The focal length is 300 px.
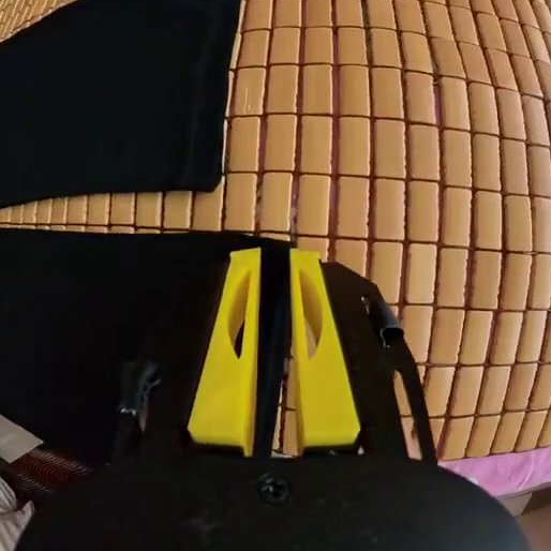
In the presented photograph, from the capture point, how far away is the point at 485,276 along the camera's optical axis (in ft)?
0.482

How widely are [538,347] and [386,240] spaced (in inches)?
4.90

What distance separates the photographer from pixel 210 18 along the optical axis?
0.513 ft

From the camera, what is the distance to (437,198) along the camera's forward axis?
14.8 cm

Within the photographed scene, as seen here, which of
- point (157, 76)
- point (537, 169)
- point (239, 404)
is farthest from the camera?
point (157, 76)

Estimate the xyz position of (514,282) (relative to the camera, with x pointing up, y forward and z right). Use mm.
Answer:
(-6, 143, 139)

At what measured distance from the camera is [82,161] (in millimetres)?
176

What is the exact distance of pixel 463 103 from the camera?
139 mm

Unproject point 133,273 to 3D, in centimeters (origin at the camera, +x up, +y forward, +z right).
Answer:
(0.0, 17.5, -8.8)

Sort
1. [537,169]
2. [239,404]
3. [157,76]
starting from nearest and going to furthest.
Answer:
[239,404] < [537,169] < [157,76]

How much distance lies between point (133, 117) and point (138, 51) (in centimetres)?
5.6

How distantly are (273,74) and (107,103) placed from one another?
0.119m

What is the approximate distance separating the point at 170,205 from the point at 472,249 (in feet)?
0.584

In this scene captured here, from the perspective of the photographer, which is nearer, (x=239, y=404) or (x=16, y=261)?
(x=239, y=404)

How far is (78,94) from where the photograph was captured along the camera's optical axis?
6.86 inches

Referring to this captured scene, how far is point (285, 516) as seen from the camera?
0.043 metres

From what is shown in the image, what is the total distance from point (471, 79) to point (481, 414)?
20.8 cm

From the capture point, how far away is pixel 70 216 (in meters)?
0.184

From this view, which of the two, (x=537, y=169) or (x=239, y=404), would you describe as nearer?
(x=239, y=404)

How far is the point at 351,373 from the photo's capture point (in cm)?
7.1

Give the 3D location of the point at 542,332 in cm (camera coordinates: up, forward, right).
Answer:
(-3.9, 14.2, 16.6)

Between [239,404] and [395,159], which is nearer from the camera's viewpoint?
[239,404]
